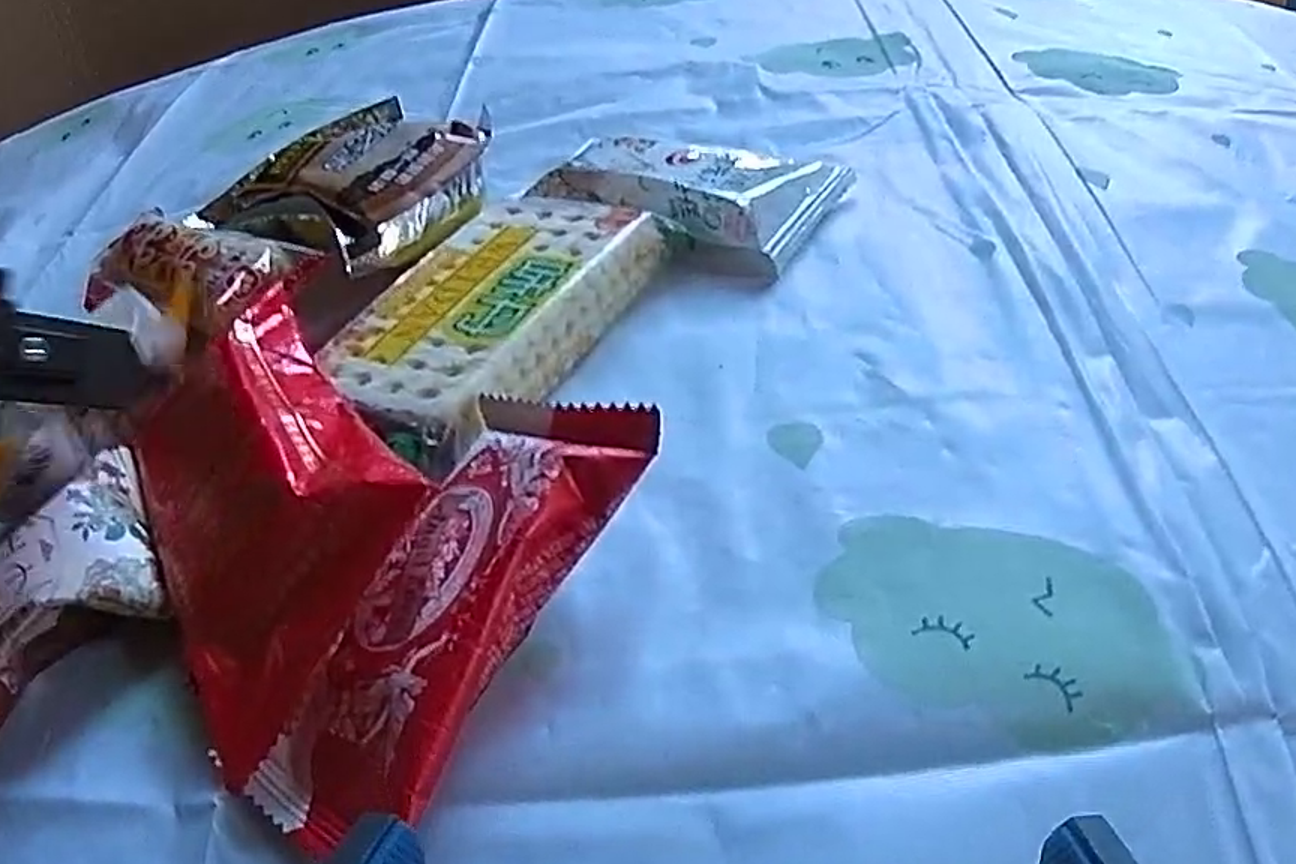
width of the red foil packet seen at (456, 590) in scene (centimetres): 2.6
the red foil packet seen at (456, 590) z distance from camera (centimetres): 14.4
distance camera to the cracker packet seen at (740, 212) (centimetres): 22.4
